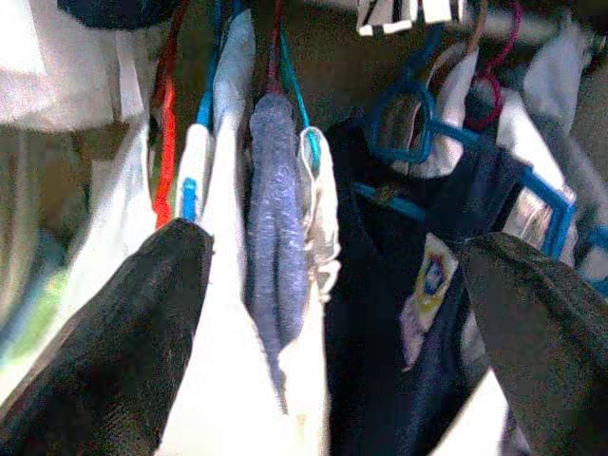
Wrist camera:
Q1. Point <123, 389> and point <243, 235>: which is further from the camera?
A1. point <243, 235>

Q2. Where along the depth axis is the grey-blue garment at <275, 256>, counting from the camera?
A2. 0.189 m

Q3. I want to know how far point <383, 120> is from the camera.
A3. 0.359 m

Q4. quick q: point <191, 194> under 0.099 m from the cam? Reply YES or NO.
A4. NO

Q5. Which is further off, point <226, 128> or point <290, 309>?
A5. point <226, 128>

Q6. Point <414, 113>: less than 0.43 m from camera? Reply YES or NO.
A6. YES

